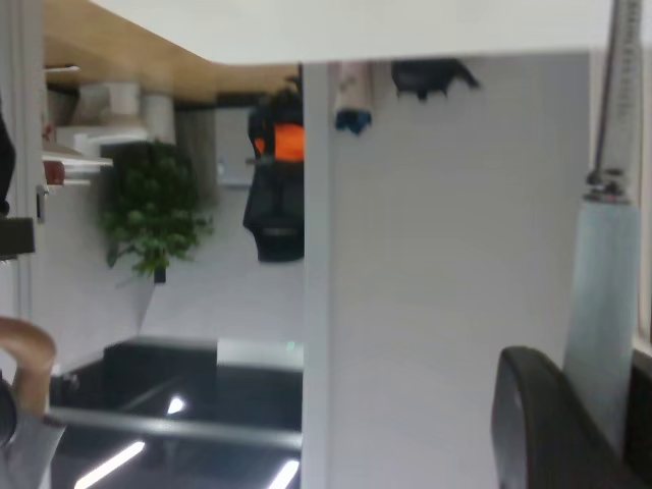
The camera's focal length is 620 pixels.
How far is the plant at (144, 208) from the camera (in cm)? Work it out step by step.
Actual size ≈ 75.0 cm
Opposite edges: (102, 216), (198, 200)
Apparent size = √((198 − 102)² + (216 − 200)²) = 97 px
Distance = focal length × actual size ÷ apparent size = 620 × 75.0 ÷ 97 = 479.4 cm
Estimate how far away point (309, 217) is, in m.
1.65
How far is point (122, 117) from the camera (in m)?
4.69
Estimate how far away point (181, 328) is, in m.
5.24
